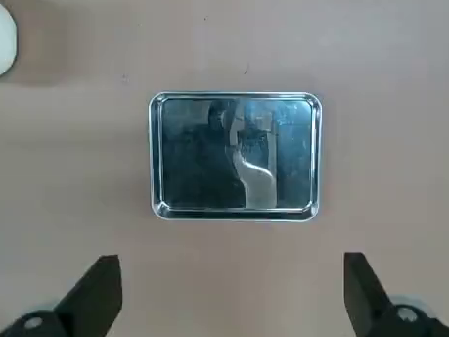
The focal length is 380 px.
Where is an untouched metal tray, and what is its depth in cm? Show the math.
Position in the image: (237, 155)
Edge pixels: (151, 155), (319, 157)
Span in the image = √((319 - 151)² + (157 - 155)²) = 168 px
True span ≈ 26.5 cm
Distance = focal length · true span / span in the image = 380 · 26.5 / 168 = 59.9 cm
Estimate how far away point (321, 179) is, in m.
0.605
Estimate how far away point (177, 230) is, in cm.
62.1
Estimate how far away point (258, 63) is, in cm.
58.5
